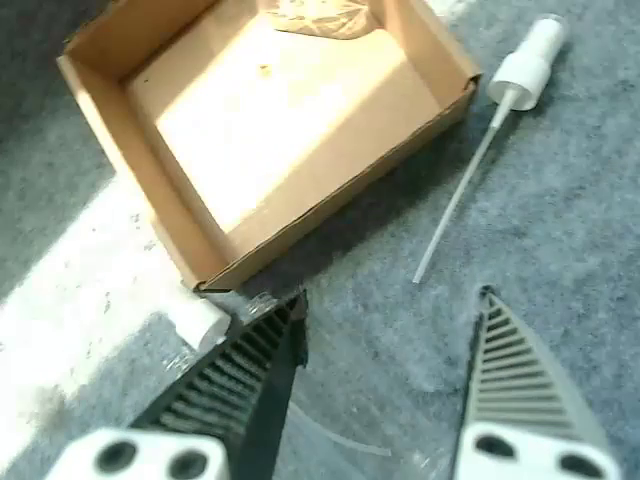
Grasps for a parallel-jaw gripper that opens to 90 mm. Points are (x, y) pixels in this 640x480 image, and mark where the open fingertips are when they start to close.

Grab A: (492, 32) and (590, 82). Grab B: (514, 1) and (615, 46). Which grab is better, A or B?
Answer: A

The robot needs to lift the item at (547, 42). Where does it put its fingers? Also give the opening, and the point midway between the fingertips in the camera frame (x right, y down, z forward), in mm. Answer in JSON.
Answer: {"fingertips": [[484, 58], [565, 91]], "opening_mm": 41, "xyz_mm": [100, -80, 220]}

